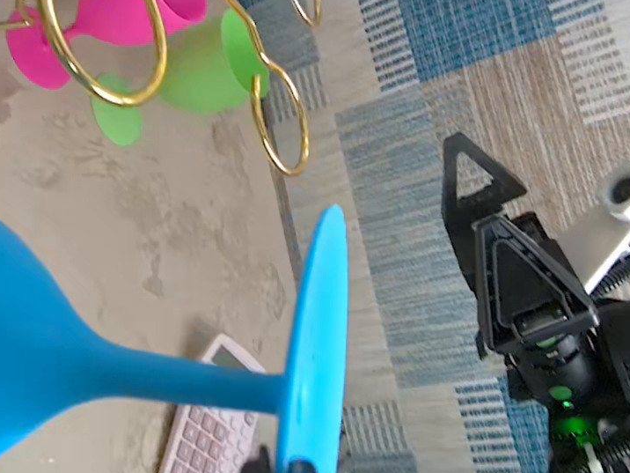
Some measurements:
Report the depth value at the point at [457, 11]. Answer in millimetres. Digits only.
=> 836
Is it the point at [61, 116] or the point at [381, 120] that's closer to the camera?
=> point at [61, 116]
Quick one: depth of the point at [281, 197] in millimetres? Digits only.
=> 955
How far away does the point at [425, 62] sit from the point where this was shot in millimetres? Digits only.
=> 861
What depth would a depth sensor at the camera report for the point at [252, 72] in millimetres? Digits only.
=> 585
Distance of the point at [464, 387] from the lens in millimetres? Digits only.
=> 878
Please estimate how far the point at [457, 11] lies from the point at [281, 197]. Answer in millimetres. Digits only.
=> 377
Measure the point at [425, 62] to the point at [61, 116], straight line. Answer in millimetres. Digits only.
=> 533
